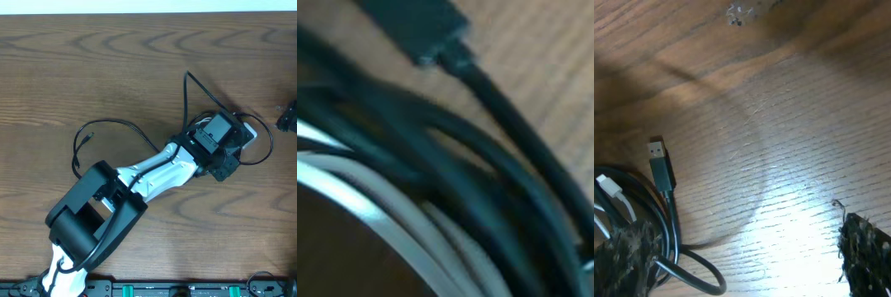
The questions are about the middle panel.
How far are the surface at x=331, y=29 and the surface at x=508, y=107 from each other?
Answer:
1.7 inches
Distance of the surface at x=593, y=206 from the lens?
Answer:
4.5 inches
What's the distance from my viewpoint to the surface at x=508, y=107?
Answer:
4.7 inches
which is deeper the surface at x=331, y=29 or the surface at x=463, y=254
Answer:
The surface at x=331, y=29
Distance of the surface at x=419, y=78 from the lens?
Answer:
5.0 inches
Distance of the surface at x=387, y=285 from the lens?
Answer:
4.8 inches
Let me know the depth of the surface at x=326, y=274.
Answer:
4.8 inches
